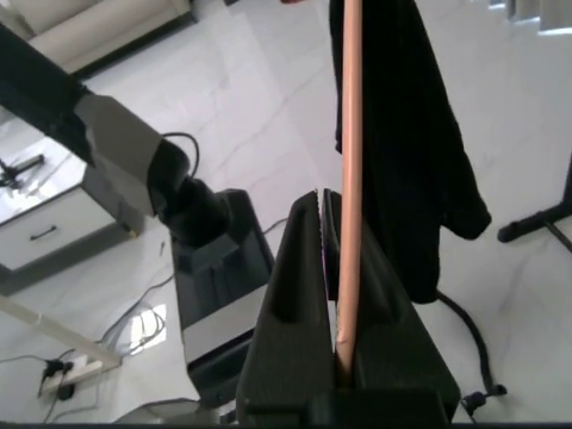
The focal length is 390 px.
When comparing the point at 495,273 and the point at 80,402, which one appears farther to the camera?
the point at 80,402

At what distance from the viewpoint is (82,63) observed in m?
3.680

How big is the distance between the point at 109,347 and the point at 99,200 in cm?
59.2

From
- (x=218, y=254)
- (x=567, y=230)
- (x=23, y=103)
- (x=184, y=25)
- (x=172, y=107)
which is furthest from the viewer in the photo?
(x=184, y=25)

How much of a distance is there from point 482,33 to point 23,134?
3498 millimetres

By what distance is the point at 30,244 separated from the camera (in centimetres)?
172.8

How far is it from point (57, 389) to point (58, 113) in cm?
138.9

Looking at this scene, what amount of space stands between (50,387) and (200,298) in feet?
4.222

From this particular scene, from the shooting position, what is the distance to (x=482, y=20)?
6.183 feet

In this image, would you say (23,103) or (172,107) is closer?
(23,103)

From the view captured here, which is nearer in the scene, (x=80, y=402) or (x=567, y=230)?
(x=567, y=230)

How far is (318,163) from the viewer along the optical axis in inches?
66.67

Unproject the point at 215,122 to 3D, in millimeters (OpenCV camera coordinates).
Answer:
(-419, -545, 2294)

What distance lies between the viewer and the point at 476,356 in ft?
3.289

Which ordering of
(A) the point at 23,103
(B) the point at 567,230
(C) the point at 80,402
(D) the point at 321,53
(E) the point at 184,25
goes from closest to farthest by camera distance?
1. (A) the point at 23,103
2. (B) the point at 567,230
3. (C) the point at 80,402
4. (D) the point at 321,53
5. (E) the point at 184,25

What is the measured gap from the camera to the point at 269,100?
7.164 feet

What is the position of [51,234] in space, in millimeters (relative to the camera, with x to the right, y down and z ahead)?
(-1032, 87, 1704)

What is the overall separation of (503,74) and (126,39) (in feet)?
10.805

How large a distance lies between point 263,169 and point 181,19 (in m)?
2.697

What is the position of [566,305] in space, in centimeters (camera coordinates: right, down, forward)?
(73.5, 23.9, 99.6)

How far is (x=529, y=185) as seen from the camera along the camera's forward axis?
1.253 meters

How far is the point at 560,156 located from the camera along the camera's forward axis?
1270mm

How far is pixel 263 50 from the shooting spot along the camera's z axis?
103.05 inches
